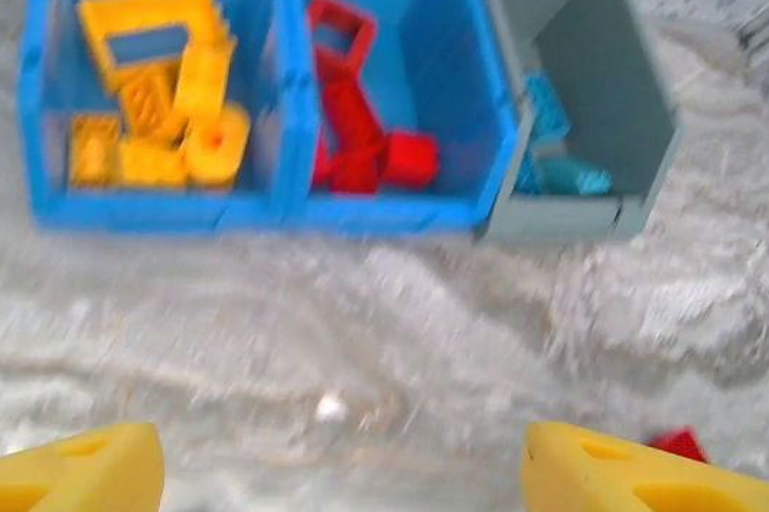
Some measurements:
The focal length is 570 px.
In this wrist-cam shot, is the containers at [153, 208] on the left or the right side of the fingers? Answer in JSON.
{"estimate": "left"}
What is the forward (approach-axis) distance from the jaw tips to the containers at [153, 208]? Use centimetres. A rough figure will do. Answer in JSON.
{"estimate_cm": 26}
